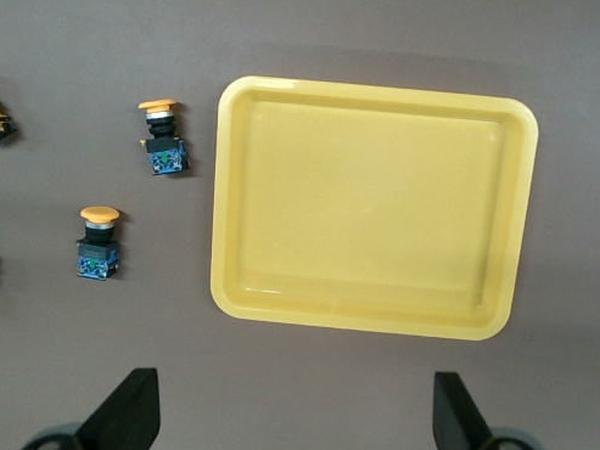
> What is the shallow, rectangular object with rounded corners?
A yellow tray.
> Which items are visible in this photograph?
A yellow tray, push-button switches, and black gripper fingers on a grey surface.
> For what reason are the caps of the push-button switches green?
They are not green; the caps are orange.
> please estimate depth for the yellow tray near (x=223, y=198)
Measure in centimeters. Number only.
50.9
